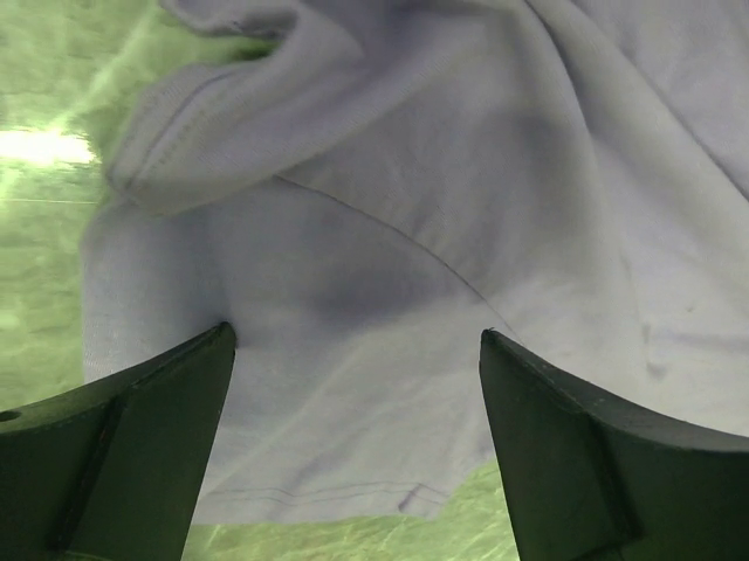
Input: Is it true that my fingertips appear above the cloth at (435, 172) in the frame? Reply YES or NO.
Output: NO
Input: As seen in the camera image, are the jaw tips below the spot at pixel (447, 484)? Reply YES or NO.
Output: NO
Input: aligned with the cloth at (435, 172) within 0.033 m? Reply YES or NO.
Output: NO
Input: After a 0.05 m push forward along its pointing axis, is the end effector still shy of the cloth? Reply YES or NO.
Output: NO
